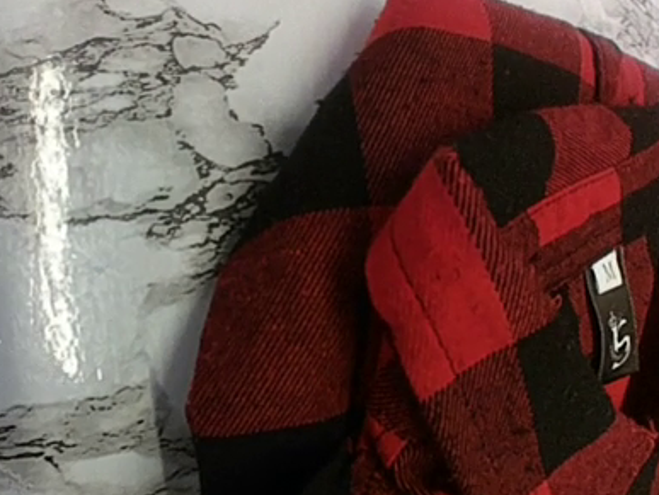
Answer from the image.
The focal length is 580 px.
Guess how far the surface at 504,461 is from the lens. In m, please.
It's about 0.102 m away.
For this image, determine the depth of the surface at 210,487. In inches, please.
The depth is 4.0 in.
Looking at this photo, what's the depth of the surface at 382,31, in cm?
12.4 cm from the camera.
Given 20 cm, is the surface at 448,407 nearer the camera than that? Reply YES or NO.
YES
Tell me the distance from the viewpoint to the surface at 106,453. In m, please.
Roughly 0.111 m from the viewpoint.
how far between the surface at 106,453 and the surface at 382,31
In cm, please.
Straight line: 11.1 cm.
